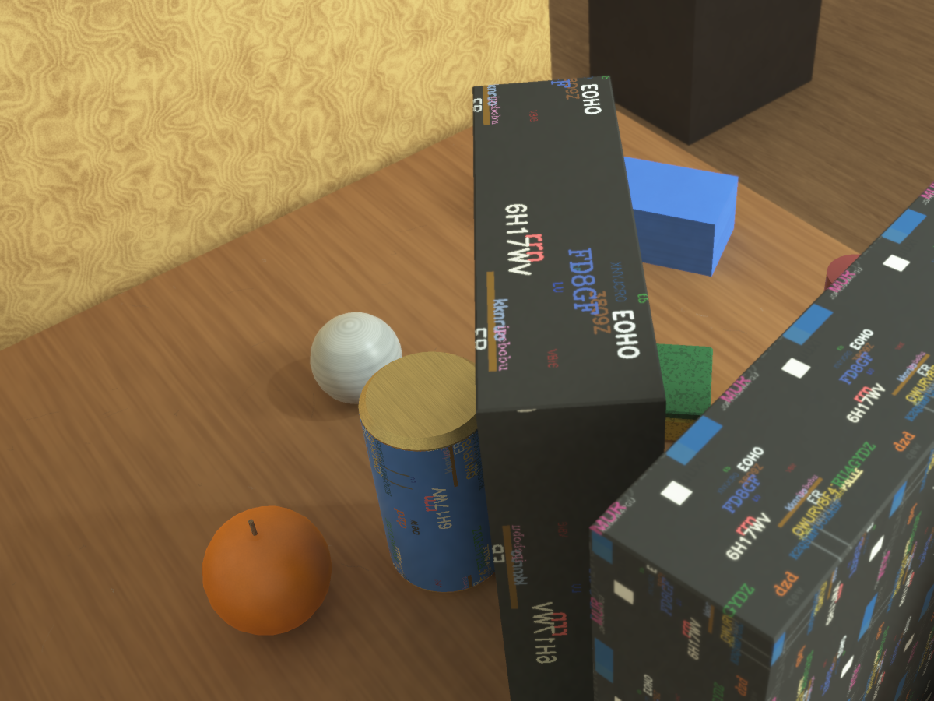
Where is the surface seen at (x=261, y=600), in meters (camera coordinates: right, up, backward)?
(-0.102, -0.123, -0.578)

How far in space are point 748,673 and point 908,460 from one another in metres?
0.069

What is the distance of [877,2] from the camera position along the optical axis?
289.8cm

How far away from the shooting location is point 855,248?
2231 millimetres

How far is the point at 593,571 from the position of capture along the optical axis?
303mm

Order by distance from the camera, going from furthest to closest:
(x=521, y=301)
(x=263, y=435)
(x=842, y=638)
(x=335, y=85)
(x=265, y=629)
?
(x=335, y=85) → (x=263, y=435) → (x=265, y=629) → (x=521, y=301) → (x=842, y=638)

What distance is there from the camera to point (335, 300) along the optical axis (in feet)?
2.658

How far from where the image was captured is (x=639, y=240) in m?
0.798

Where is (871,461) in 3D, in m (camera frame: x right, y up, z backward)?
(0.103, -0.028, -0.298)

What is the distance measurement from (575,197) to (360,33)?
514 mm

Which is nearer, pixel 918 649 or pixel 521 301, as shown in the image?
pixel 521 301

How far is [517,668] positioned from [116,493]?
343mm

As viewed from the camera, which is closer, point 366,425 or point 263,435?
point 366,425

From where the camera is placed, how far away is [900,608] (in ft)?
1.196

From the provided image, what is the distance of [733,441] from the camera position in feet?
1.007

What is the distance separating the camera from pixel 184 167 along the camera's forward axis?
856mm

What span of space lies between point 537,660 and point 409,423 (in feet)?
0.482
